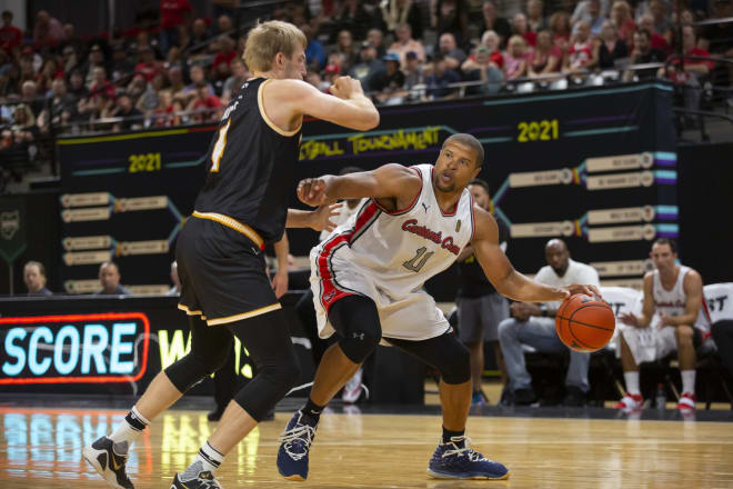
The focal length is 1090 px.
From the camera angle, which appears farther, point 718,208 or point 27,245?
point 27,245

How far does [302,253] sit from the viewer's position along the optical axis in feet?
45.9

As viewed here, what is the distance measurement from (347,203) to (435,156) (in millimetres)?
4517

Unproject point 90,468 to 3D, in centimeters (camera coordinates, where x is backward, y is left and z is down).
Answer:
(-538, 137, 111)

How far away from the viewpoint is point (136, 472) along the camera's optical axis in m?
5.17

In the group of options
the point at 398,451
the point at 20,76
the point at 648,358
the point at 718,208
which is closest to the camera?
the point at 398,451

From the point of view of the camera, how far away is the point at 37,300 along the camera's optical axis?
11.1m

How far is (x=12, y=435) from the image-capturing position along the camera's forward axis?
7.34 metres

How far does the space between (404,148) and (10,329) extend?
5084 millimetres

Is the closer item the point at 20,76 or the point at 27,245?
the point at 27,245

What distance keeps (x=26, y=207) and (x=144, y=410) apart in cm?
1267

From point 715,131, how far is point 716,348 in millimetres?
3729

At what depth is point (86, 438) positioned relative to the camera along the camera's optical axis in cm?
705

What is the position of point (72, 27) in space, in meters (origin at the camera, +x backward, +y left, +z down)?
(-22.47, 6.08, -4.49)

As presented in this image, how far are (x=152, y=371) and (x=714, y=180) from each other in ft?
20.6

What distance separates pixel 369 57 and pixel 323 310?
10.2 m

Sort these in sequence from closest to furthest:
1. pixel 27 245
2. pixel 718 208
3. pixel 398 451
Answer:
pixel 398 451 < pixel 718 208 < pixel 27 245

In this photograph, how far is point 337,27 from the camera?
1708 cm

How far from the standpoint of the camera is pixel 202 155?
48.3 feet

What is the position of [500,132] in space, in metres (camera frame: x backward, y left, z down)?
(-12.70, -1.57, -1.31)

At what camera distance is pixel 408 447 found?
6418 millimetres

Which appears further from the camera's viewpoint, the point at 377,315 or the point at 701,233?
the point at 701,233

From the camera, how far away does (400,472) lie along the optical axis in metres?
5.20
